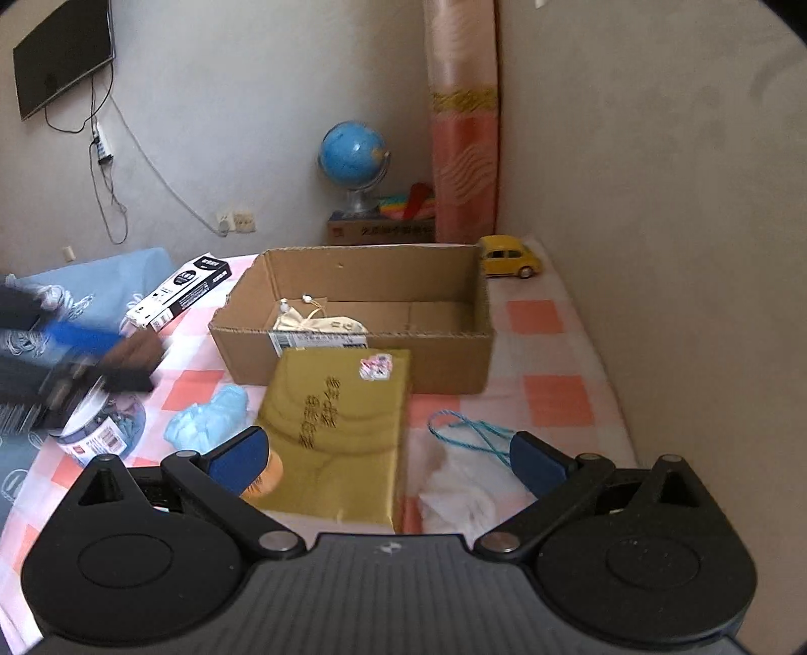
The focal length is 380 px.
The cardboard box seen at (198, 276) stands 2.5 cm high.
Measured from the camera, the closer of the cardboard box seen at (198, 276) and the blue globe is the cardboard box.
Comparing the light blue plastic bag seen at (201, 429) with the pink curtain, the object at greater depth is the pink curtain.
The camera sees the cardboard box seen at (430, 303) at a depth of 39.0 cm.
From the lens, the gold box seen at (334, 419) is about 21.7 cm away.
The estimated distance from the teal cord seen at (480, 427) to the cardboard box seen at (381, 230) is 90.2 cm.
